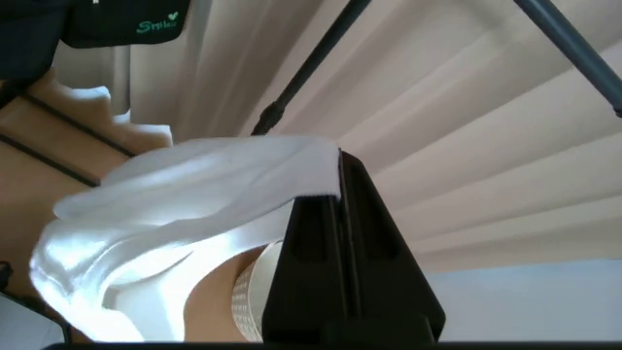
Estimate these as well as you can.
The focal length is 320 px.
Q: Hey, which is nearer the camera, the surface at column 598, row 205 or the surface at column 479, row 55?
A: the surface at column 479, row 55
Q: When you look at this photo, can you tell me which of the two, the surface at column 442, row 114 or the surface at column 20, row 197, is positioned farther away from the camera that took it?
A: the surface at column 20, row 197
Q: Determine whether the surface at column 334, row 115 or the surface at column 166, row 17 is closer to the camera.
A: the surface at column 166, row 17
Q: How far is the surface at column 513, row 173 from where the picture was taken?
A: 78.0 cm
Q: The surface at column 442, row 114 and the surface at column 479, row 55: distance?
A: 16.5 cm
